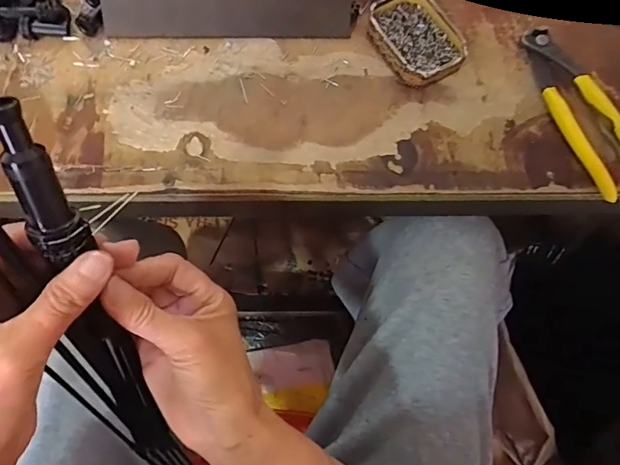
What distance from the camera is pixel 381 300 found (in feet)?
1.413

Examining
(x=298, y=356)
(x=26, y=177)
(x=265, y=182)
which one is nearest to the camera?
(x=26, y=177)

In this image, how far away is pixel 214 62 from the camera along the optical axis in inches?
16.28

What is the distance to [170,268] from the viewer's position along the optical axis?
0.931ft

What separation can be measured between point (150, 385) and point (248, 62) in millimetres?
277

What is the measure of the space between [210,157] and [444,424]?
11.42 inches

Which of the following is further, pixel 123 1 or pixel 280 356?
pixel 280 356

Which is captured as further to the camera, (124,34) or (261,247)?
(261,247)

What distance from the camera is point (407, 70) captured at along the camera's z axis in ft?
1.305

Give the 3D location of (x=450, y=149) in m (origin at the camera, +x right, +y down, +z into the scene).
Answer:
(0.116, -0.068, 0.389)

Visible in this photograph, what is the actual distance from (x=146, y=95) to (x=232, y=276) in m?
0.705

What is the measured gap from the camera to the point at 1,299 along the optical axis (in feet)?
0.766

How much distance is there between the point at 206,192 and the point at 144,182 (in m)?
0.050

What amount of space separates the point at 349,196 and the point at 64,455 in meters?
0.308

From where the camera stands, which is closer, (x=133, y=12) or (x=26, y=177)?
(x=26, y=177)

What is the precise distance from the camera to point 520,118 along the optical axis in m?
0.399

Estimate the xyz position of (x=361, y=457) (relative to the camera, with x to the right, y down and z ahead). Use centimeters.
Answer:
(4.5, 19.4, 40.6)

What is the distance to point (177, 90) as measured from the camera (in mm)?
404

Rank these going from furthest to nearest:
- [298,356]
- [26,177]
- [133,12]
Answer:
[298,356] > [133,12] > [26,177]

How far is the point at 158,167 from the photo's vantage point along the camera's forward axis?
37.8 cm

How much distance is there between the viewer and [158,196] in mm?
375

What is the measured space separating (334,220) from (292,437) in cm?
81.0

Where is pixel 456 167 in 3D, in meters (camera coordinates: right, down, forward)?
(0.118, -0.052, 0.383)
